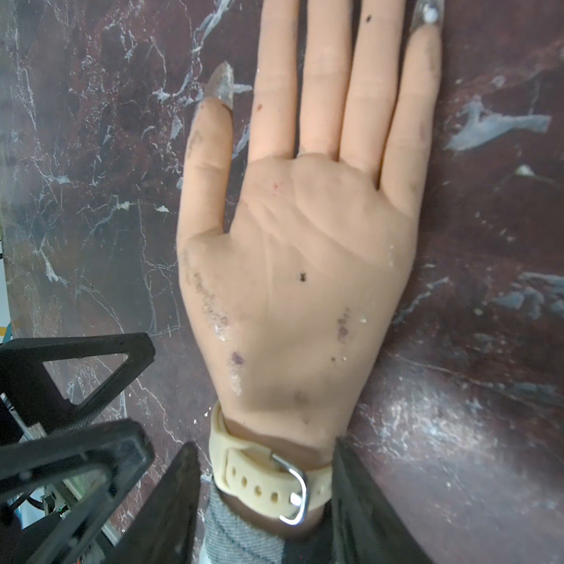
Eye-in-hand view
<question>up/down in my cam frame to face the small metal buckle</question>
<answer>down</answer>
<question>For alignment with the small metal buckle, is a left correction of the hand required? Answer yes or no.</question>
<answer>No.</answer>
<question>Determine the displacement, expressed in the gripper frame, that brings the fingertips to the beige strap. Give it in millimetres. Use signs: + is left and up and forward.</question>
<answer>[+5, -18, +6]</answer>
